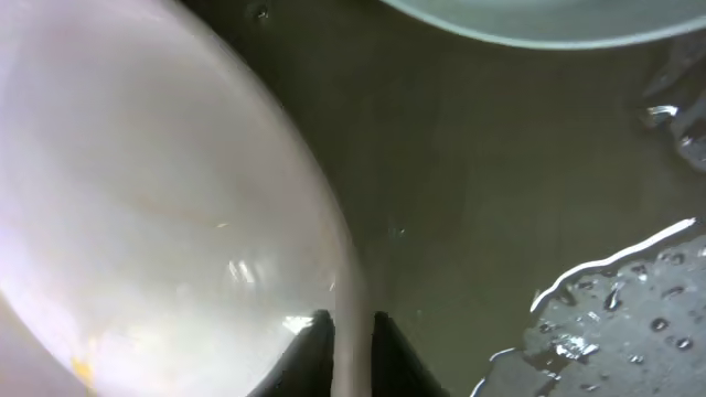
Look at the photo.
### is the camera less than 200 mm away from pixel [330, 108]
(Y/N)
Y

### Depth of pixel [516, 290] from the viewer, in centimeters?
13

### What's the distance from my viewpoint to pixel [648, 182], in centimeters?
12

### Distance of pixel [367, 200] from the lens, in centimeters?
13

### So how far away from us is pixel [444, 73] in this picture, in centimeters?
11

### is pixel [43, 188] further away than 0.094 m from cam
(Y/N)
Y

